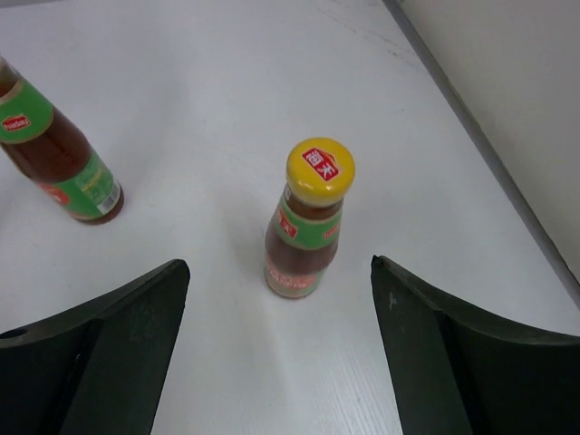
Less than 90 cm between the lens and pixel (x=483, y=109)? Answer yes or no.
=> Yes
